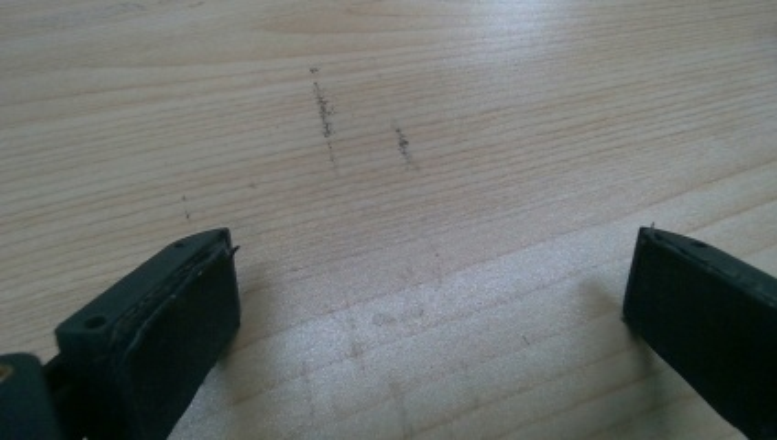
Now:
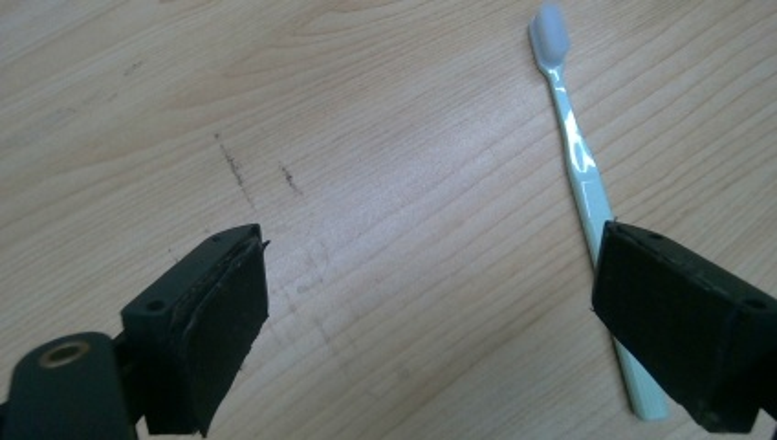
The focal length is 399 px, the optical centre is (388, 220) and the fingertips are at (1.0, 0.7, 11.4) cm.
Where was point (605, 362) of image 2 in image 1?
out of view
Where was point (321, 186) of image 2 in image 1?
[453, 165]
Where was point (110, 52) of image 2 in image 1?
out of view
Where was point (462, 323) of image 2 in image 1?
out of view
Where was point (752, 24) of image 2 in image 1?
out of view
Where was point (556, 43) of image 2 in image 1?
out of view
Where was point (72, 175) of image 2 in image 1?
[99, 72]
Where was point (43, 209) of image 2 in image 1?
[35, 103]
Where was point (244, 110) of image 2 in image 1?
[361, 51]
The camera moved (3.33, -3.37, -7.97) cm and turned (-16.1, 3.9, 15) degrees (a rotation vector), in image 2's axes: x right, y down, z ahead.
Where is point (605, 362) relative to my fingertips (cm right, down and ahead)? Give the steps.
Same point in image 1: out of view, so can't triangulate
Depth by eye ≈ 16.7 cm
Right of the camera = (x − centre x) × depth / focal length = (605 − 388) × 16.7 / 399 = 9.1 cm
Down from the camera = (y − centre y) × depth / focal length = (362 − 220) × 16.7 / 399 = 5.9 cm
From the fingertips = (right, down, depth) − fingertips = (9.1, 5.9, 16.7) − (1.0, 0.7, 11.4) = (8.1, 5.2, 5.3) cm
Would the fingertips close on that exact spot? no
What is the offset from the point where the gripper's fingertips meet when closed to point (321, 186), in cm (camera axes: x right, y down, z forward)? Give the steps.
Same point in image 1: (453, 165)
Lens distortion: small
Corrected for the turn = (453, 165) rotated by (16.1, -3.9, -15) degrees = (397, 32)
Parallax in y = 32 − 186 = -154 px
Pixels from centre = 32 − 220 = -188 px
Depth = (focal length × move down − pixels from centre × move ahead) / parallax = (399 × (-3.37) − (-188) × (-7.97)) / (-154) = (-1344.63 − 1498.36) / (-154) = -2842.99 / (-154) = 18.5 cm
Right of the camera = (x − centre x) × depth / focal length = (321 − 388) × 18.5 / 399 = -3.1 cm
Down from the camera = (y − centre y) × depth / focal length = (186 − 220) × 18.5 / 399 = -1.6 cm
From the fingertips = (right, down, depth) − fingertips = (-3.1, -1.6, 18.5) − (1.0, 0.7, 11.4) = (-4.1, -2.3, 7.1) cm
Would the fingertips close on that exact spot? no
